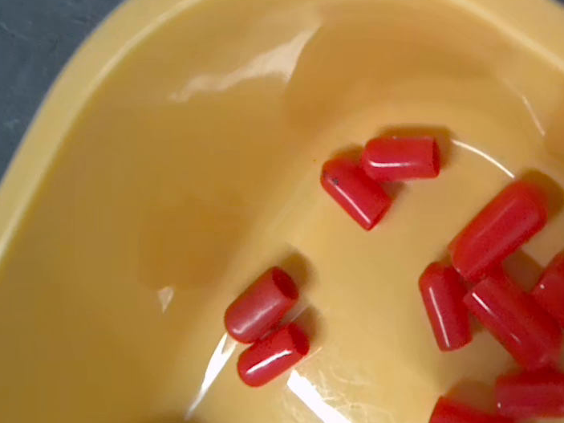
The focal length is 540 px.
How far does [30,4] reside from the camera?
18.4cm

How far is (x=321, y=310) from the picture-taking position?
0.138m

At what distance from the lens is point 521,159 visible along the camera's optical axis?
0.113 meters

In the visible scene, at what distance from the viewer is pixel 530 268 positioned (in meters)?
0.113

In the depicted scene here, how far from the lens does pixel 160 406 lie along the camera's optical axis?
0.151 metres

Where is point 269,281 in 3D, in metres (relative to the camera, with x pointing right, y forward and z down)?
(-0.002, 0.139, 0.016)

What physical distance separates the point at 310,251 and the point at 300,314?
0.015 metres

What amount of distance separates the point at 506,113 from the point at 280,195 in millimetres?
59

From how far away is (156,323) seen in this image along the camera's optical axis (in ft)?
0.460

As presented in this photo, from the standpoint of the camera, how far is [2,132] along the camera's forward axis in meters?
0.191

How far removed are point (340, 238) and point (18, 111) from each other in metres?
0.108

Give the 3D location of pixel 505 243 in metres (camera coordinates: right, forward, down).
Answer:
(0.049, 0.110, 0.006)

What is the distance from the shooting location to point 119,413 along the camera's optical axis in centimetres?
14.4

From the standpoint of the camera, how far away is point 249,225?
5.62 inches

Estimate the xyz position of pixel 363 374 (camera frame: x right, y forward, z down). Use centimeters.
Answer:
(2.1, 13.3, 3.8)
